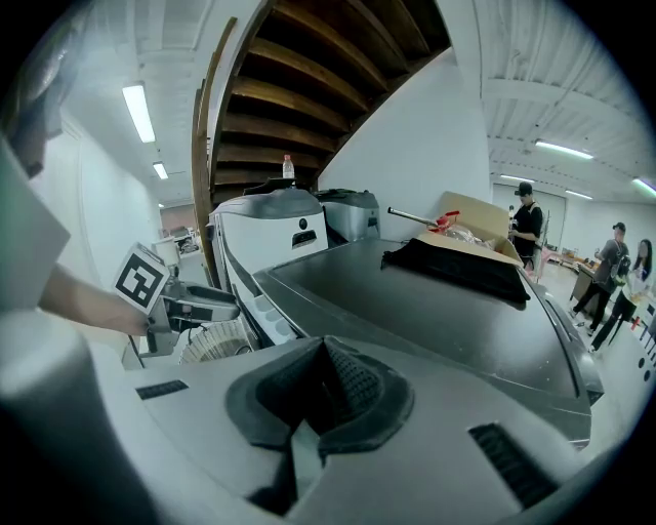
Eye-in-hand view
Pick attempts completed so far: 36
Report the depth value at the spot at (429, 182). 107 centimetres
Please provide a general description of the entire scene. The photograph is a wide, distorted view of a bright indoor space with white walls and ceiling lights. A dark flat surface holds an open cardboard box and a black item, with grey and white equipment beside it and a wooden staircase overhead. Several people are standing in the background on the right.
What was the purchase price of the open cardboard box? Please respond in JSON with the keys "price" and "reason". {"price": null, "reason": "The price cannot be determined from the photograph."}
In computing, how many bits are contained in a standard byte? Eight bits.
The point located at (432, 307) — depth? 20 centimetres
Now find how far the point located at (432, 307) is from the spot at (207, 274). 203 centimetres
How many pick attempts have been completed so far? 36 pick attempts
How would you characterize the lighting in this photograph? Bright, cool indoor lighting.
